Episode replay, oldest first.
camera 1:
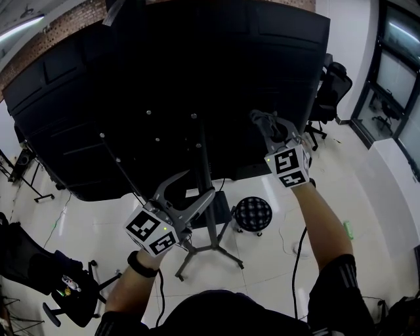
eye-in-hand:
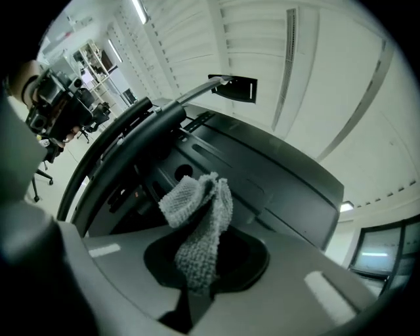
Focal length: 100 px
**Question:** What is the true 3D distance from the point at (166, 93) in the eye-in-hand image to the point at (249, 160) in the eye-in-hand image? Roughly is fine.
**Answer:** Just about 159 inches.

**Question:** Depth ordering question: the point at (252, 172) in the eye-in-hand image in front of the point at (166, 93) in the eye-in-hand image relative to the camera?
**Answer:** Yes.

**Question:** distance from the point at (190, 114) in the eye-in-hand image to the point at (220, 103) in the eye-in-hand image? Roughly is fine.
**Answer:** Roughly 72 inches.

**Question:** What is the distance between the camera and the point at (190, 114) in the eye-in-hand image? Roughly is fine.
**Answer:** Its depth is about 15 inches.

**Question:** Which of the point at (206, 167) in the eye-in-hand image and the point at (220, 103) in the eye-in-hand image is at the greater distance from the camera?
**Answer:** I think the point at (220, 103) in the eye-in-hand image.

